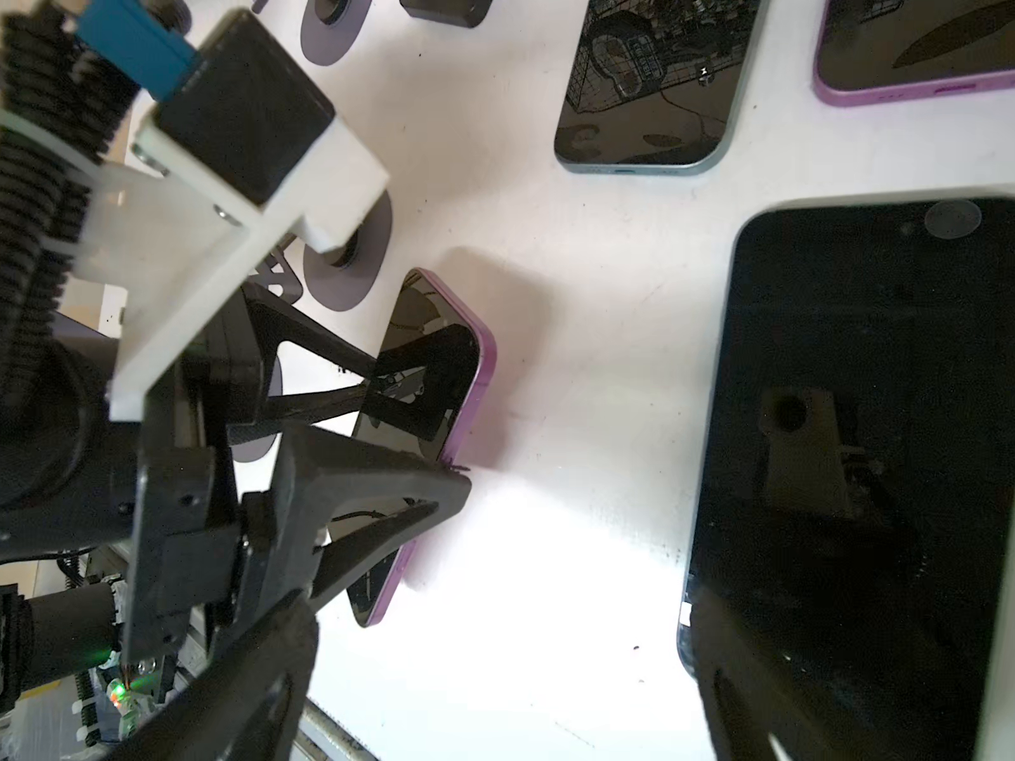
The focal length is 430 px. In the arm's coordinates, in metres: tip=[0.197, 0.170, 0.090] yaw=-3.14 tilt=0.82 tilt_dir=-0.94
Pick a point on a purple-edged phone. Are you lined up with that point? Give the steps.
Purple-edged phone: pixel (434, 366)
Spot straight below the gripper: (614, 541)
Offset right in the image ≈ -0.056 m
Offset up in the image ≈ 0.063 m
Image right, in the arm's axes = (cos(yaw), sin(yaw)) = (cos(-3.14), sin(-3.14)) = (-1.000, -0.002)
Image up, in the arm's axes = (-sin(yaw), cos(yaw)) = (0.002, -1.000)
Move = offset right × image right + offset up × image up = -0.056 × (-1.000, -0.002) + 0.063 × (0.002, -1.000) = (0.056, -0.063) m
Goal = tip + move = (0.197, 0.170) + (0.056, -0.063) = (0.253, 0.107) m
Distance to move = √(0.056² + (-0.063)²) = 0.084 m
Lined up (within 0.02 m)? 0.084 ≥ 0.02, so no
